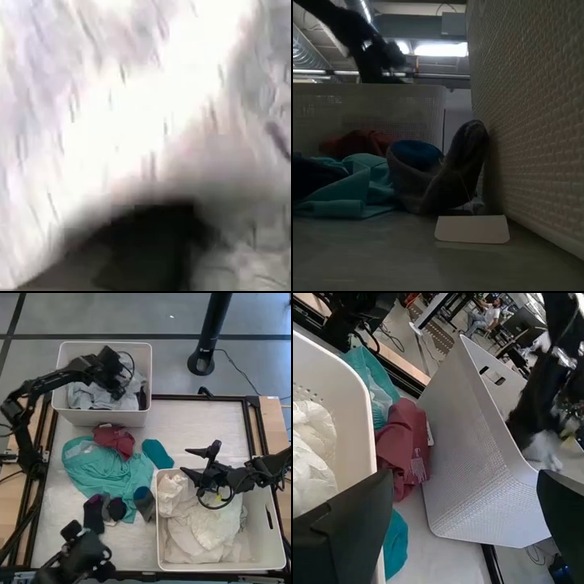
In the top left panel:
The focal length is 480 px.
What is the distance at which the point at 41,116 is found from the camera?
0.087 meters

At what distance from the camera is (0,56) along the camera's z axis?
8.9 cm

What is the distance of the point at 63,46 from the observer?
0.288ft

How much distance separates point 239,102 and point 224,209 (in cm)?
1.9

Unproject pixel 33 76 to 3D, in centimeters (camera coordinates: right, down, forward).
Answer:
(-2.0, -1.3, 8.7)

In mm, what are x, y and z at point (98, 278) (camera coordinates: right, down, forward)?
(-6, 17, 64)

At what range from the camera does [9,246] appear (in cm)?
8.3

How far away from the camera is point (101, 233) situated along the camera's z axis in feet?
0.256

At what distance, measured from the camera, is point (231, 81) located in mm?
75

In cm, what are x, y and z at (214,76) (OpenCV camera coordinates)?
(1.1, -1.1, 7.6)

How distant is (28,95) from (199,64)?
0.032 metres

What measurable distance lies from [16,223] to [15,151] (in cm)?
1.3

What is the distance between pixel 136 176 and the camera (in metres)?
0.073

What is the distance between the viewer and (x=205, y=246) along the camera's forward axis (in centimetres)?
9.0

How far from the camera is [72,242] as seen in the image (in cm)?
7.7

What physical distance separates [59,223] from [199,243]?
0.091 feet
